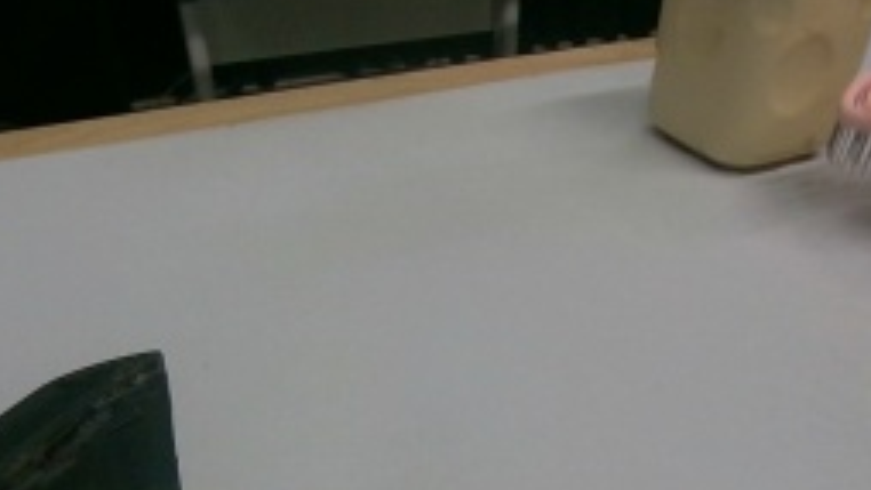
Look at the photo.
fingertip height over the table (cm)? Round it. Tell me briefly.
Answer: To bring its tips level with the table, the hand must descend 9 cm.
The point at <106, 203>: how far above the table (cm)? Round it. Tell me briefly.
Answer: Relative to the table, the height of the point at <106, 203> is 0 cm.
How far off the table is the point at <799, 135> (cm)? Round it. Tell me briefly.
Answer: The point at <799, 135> is 2 cm above the table.
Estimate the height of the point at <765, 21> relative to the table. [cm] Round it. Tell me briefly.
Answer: The point at <765, 21> is 8 cm above the table.
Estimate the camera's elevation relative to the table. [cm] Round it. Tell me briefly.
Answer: The lens's height over the table is 16 cm.
